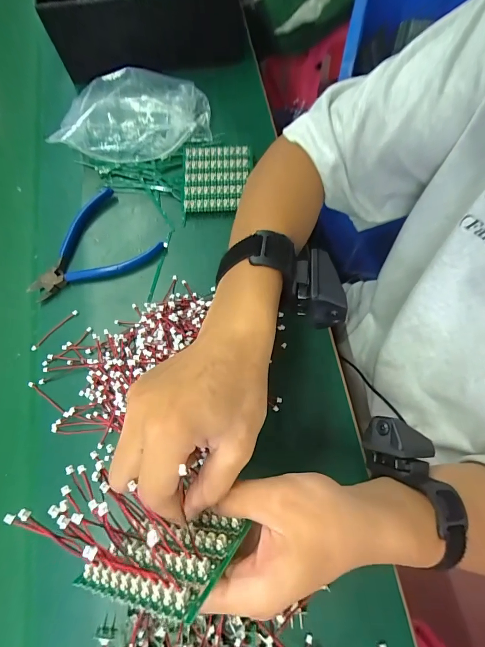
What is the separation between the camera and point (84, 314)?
347mm

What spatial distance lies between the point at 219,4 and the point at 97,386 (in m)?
0.55

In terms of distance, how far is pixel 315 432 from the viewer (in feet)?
1.10

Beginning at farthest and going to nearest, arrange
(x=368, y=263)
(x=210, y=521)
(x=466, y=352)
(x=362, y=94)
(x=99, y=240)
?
(x=368, y=263), (x=99, y=240), (x=466, y=352), (x=362, y=94), (x=210, y=521)

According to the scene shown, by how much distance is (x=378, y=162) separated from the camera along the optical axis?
270 mm

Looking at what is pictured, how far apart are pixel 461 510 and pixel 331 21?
4.026ft

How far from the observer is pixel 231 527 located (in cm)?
20.0

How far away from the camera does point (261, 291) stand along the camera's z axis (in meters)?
0.22

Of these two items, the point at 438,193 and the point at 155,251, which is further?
the point at 155,251

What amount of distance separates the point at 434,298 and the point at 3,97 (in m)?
0.85

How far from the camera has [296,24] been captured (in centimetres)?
91.5

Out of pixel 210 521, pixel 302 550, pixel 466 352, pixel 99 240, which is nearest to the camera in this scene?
pixel 302 550

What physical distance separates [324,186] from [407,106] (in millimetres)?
82

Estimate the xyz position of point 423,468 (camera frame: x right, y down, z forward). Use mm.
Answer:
(146, 117, 265)

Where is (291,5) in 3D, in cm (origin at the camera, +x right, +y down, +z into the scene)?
(16.3, -106.4, 109.9)

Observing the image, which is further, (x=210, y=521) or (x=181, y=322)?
(x=181, y=322)

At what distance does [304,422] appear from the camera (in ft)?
1.11

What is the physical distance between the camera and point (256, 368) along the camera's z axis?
0.649ft

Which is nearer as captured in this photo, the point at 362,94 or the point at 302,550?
the point at 302,550

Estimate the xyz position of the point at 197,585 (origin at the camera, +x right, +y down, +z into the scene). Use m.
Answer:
(-0.022, 0.130, 0.164)

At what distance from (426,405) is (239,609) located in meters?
0.29

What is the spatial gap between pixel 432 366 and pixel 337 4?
110.5 centimetres

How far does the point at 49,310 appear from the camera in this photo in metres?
0.36
